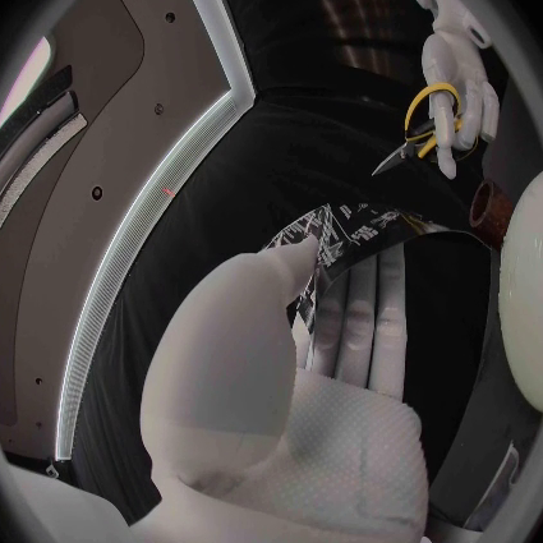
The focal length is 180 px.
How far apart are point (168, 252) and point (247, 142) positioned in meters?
0.754

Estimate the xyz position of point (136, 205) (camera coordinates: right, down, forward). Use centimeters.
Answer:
(-92.5, -37.6, 94.9)

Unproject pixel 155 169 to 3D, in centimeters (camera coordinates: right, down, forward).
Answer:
(-79.0, -57.0, 96.0)

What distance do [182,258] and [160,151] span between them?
2.148 feet

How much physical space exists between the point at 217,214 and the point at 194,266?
0.254 metres

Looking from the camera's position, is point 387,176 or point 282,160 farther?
point 282,160

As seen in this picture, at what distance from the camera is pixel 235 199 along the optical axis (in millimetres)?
875

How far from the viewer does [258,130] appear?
1.041m

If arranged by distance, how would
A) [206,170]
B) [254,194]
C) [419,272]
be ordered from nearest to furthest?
[419,272] → [254,194] → [206,170]

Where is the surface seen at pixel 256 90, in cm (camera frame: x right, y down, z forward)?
(-11.6, -114.8, 109.6)

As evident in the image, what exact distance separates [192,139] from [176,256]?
27.88 inches

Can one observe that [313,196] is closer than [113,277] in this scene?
Yes

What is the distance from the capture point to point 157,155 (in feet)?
3.045

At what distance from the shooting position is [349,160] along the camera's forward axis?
0.736 m

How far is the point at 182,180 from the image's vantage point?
1109 mm

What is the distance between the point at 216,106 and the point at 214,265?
0.985 m

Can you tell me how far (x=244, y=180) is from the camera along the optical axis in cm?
90.6

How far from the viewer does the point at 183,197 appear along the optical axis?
1.058 m

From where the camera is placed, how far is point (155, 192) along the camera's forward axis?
1.006m

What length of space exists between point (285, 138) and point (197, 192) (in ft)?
1.997

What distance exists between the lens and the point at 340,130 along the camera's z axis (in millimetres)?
812

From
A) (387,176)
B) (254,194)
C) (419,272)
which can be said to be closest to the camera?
(419,272)

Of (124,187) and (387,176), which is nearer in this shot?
(387,176)
